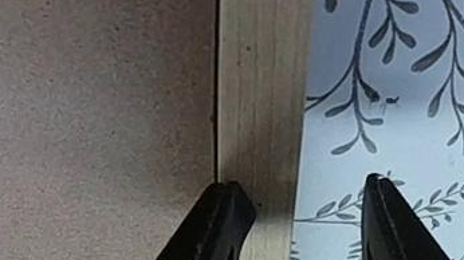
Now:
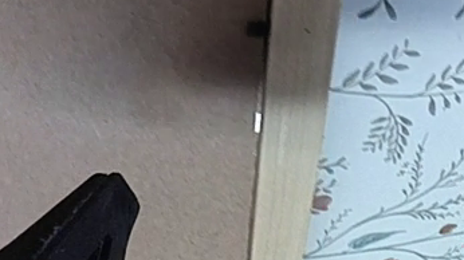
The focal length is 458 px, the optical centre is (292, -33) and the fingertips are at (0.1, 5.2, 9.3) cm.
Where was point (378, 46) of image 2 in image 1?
[357, 178]
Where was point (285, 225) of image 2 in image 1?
out of view
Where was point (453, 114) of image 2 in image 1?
[443, 231]
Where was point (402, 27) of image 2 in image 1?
[385, 159]
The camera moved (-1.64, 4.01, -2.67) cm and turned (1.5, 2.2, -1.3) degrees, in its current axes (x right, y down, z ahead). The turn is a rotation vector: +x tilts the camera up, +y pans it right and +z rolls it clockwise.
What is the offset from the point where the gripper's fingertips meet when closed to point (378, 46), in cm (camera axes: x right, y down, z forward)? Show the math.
Same point in image 1: (357, 178)
Lens distortion: too large to triangulate
Depth by eye ≈ 15.1 cm
Right of the camera = (x - centre x) × depth / focal length = (378 - 292) × 15.1 / 458 = 2.8 cm
Down from the camera = (y - centre y) × depth / focal length = (46 - (-33)) × 15.1 / 458 = 2.6 cm
Offset = (right, down, depth) - fingertips = (2.8, 2.6, 15.1) - (0.1, 5.2, 9.3) = (2.7, -2.6, 5.8) cm
Between the fingers? no
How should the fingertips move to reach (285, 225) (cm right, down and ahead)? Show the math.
Same point in image 1: out of view, so can't triangulate
Depth by eye ≈ 13.7 cm
Right of the camera ≈ -0.2 cm
Down from the camera ≈ 8.7 cm
Offset = (right, down, depth) - fingertips = (-0.2, 8.7, 13.7) - (0.1, 5.2, 9.3) = (-0.3, 3.5, 4.4) cm
Between the fingers? no
